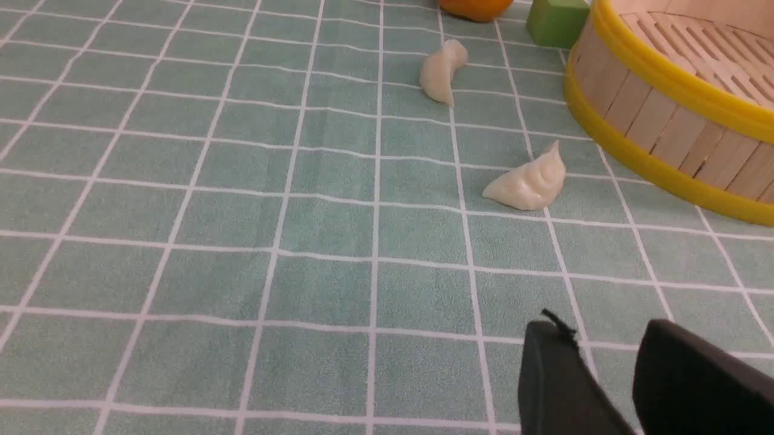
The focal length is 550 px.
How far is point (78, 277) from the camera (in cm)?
23.3
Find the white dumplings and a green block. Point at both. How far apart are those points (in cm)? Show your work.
White dumplings: pixel (442, 70), depth: about 36.5 cm
Green block: pixel (556, 21), depth: about 42.4 cm
Offset across the image: about 10.8 cm
Depth offset = 42.4 - 36.5 = 5.9 cm
Straight-line distance = sqrt(offset across the image^2 + depth offset^2) = sqrt(10.8^2 + 5.9^2) = 12.3 cm
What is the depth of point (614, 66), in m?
0.34
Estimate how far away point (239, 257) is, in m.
0.25
